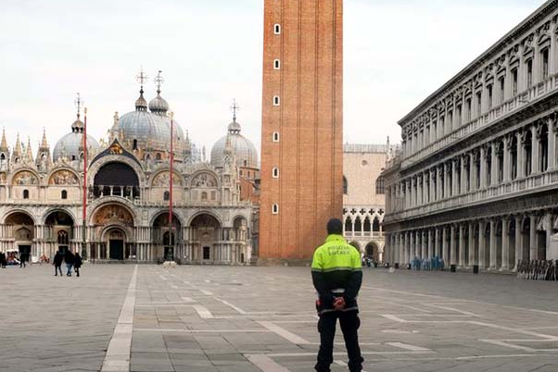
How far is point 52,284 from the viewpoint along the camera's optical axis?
29.0m

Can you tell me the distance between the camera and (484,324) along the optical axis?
13442 mm

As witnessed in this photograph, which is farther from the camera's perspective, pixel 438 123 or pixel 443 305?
pixel 438 123

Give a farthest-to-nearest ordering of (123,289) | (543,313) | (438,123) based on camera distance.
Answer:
(438,123) > (123,289) > (543,313)

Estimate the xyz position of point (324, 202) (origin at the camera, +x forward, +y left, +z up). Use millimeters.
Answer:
(67711, -3824, -1354)

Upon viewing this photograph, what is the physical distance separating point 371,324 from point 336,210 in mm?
55363

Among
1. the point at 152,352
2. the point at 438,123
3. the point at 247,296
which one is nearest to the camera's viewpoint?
the point at 152,352

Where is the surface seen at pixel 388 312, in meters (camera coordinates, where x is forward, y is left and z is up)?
(16.02, -2.18, -2.51)

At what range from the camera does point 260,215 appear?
68.3 meters

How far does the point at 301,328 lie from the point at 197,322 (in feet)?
6.61

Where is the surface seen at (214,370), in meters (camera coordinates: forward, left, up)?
(8.12, 0.64, -1.85)

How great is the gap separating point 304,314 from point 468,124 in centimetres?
3750

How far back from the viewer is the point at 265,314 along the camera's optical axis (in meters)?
15.4

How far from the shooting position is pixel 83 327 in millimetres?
12445

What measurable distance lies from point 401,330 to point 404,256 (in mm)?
55418

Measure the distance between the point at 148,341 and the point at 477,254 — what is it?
3973 cm

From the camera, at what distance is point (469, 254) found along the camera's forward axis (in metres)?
49.1

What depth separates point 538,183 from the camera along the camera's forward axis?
39.1 m

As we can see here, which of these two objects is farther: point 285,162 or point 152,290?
point 285,162

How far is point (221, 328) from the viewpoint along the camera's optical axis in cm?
1263

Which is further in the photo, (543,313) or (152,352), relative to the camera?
(543,313)

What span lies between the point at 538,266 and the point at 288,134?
3560 cm

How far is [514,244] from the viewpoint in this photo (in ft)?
139
